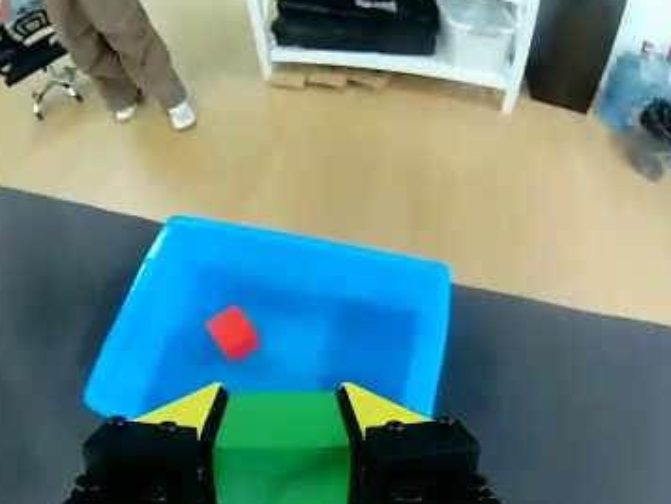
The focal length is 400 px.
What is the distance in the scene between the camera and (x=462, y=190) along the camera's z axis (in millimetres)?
1324

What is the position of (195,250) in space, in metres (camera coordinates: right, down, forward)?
(-0.117, -0.001, 0.319)

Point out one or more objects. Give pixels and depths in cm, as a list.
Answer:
- green cube (282, 471): 8.5 cm

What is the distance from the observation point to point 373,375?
0.992ft

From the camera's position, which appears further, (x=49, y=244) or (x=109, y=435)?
(x=49, y=244)

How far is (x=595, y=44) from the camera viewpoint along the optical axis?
1.205m

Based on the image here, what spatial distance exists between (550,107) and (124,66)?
6.016 ft

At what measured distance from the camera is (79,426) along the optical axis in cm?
28.0

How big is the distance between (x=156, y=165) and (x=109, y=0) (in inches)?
27.34

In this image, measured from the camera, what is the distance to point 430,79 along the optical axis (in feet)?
5.420

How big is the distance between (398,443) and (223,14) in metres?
2.710

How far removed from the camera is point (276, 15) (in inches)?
60.46

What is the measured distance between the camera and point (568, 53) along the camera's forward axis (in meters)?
1.298

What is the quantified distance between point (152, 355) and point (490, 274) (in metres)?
1.063

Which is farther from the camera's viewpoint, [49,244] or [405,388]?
[49,244]

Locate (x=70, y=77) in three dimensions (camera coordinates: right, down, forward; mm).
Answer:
(-1540, -1043, 1796)

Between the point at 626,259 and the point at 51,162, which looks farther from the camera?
the point at 51,162

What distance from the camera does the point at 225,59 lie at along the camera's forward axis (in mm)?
1848
